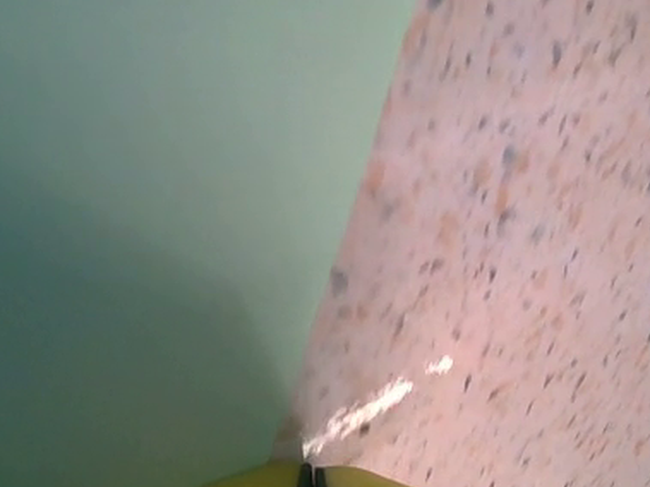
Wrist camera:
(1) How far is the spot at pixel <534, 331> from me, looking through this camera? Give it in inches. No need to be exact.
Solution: 5 inches
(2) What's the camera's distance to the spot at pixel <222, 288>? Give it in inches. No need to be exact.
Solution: 3 inches
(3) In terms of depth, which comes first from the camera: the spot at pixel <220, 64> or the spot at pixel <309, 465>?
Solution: the spot at pixel <220, 64>
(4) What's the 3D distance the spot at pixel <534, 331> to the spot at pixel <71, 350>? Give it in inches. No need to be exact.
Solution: 3 inches
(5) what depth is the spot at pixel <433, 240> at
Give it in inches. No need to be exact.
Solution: 4 inches
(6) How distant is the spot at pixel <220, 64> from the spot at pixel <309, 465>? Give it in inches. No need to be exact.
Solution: 2 inches
